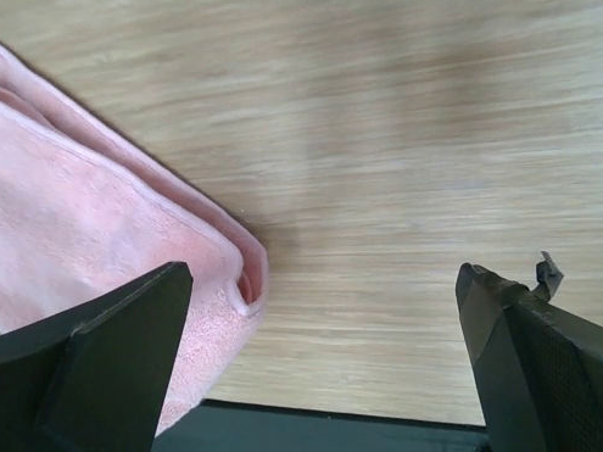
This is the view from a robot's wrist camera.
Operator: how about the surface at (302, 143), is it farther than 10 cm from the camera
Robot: yep
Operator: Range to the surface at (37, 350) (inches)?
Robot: 3.1 in
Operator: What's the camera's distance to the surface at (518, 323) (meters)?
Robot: 0.101 m
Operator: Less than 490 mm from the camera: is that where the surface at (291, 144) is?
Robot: yep
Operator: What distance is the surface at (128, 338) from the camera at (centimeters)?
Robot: 10.7 cm
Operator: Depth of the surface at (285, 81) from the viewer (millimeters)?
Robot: 224 mm
